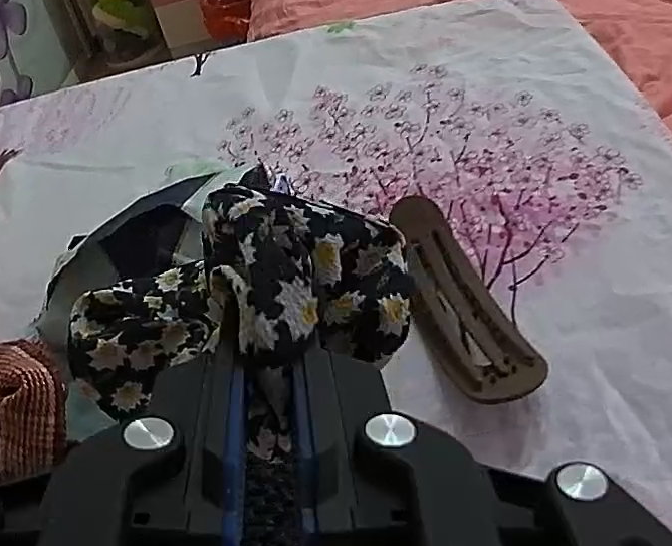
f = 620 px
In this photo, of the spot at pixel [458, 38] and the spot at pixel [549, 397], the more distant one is the spot at pixel [458, 38].
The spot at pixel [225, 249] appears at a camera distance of 114 millimetres.
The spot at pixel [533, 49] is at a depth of 365 millimetres.
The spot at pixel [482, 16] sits 406 millimetres from the camera.
